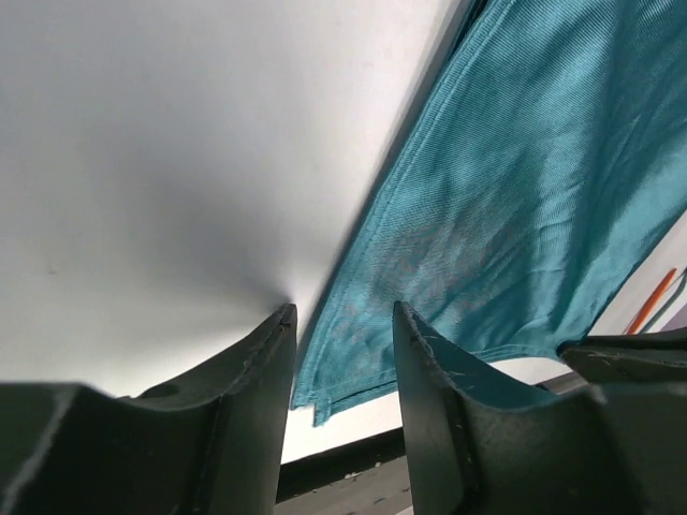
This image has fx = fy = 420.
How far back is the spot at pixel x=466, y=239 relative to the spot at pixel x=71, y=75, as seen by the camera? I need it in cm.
Approx. 10.9 cm.
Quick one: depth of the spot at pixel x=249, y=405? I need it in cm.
Approx. 7.9 cm.
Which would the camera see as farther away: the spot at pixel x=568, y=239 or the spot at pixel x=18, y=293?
The spot at pixel x=568, y=239.
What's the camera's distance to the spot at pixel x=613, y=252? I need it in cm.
Approx. 25.8 cm.
